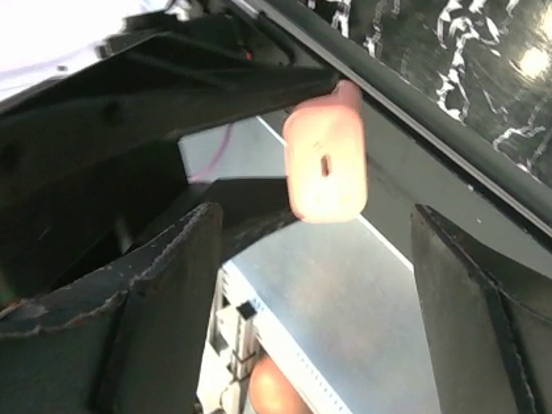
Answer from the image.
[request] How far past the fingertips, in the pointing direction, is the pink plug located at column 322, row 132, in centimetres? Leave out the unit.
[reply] 3.7
